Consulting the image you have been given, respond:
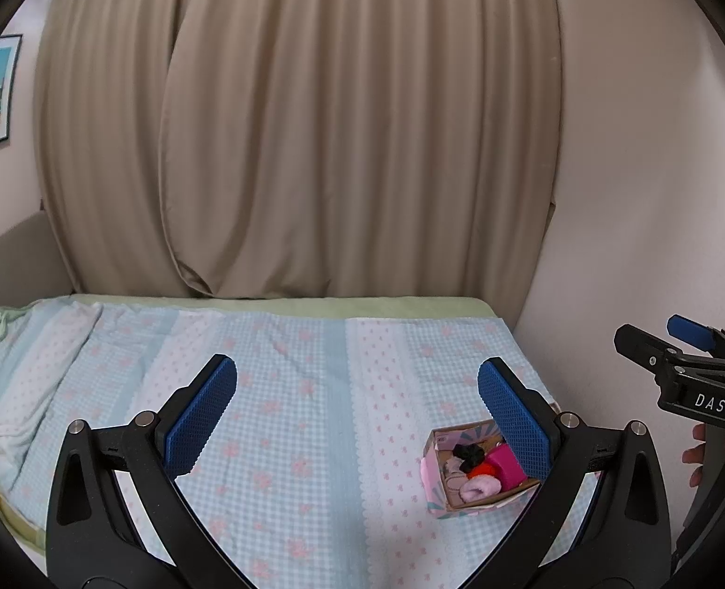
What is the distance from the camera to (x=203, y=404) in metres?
0.079

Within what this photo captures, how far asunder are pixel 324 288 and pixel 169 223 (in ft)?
1.975

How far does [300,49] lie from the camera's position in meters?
0.569

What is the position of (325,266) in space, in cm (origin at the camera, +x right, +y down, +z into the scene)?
(-13.1, -9.9, 100.7)

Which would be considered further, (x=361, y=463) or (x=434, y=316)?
(x=434, y=316)

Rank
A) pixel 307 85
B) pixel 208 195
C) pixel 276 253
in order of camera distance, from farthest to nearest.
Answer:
pixel 276 253, pixel 208 195, pixel 307 85

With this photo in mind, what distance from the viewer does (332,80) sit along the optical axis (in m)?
0.659

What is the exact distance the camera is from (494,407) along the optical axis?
98mm

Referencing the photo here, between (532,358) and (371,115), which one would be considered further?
(532,358)

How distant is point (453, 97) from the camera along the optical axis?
2.364 feet

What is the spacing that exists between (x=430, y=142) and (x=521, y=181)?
1.224ft

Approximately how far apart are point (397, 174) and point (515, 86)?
0.529 metres

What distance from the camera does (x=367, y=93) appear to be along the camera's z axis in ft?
2.210

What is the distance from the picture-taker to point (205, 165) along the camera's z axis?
694mm

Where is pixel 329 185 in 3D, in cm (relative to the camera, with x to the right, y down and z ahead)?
(-10.1, -33.8, 85.2)

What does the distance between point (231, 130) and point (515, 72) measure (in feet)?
3.002

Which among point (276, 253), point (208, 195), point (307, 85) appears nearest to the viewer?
point (307, 85)

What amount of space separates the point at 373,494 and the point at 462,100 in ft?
3.538

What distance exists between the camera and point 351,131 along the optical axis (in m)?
0.749

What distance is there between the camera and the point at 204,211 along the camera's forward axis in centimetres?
77.2

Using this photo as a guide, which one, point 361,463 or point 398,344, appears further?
point 398,344

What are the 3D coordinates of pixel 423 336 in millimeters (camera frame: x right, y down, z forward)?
(197, 137, 913)

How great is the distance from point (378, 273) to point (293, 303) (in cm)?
33.3
